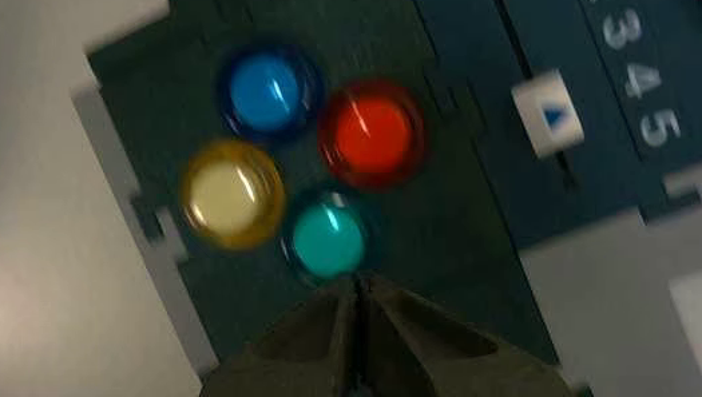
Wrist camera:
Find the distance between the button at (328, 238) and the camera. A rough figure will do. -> 0.17 m
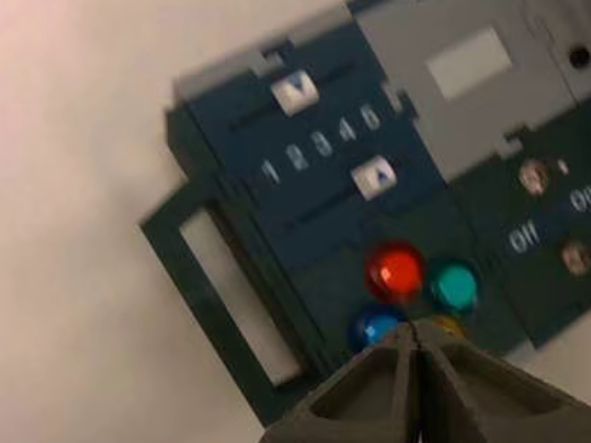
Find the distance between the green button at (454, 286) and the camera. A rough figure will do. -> 0.32 m
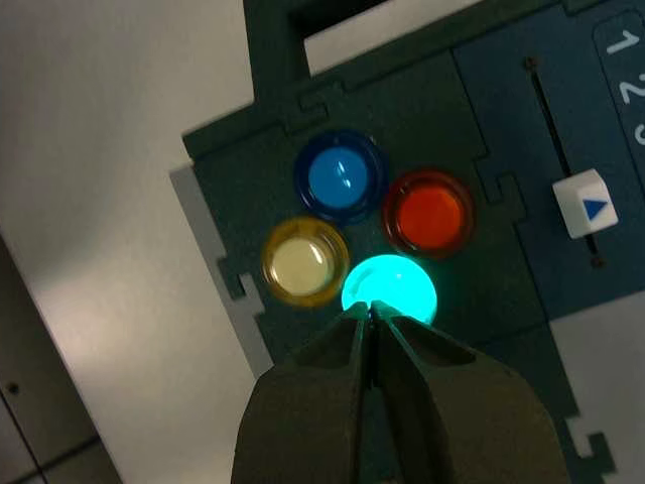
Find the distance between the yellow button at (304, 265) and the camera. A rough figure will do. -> 0.15 m
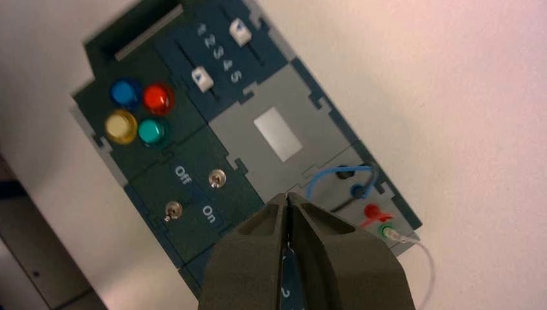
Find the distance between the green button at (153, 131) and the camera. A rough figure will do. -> 0.26 m
